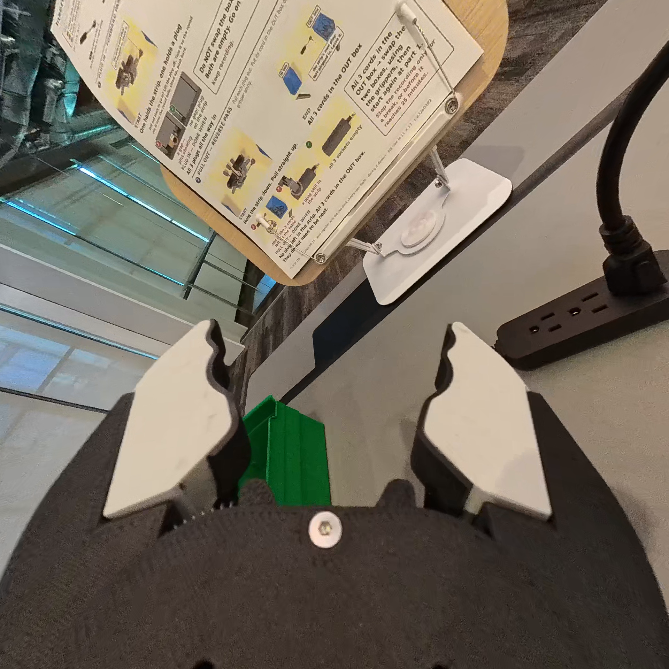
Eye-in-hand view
> Let me know the depth of the spot at (33, 248). Write numbers in words.
Two hundred sixty-one centimetres
> Let me know the depth of the spot at (490, 262). Write numbers in words.
Thirty-two centimetres
> Let me know the depth of the spot at (410, 298). Write numbers in words.
Forty centimetres
> Let me know the depth of the spot at (463, 397). Write numbers in words.
Eight centimetres
> Let me know the depth of the spot at (539, 83). Write numbers in words.
Thirty-eight centimetres
> Let me know the depth of the spot at (295, 134). Write numbers in words.
Thirty centimetres
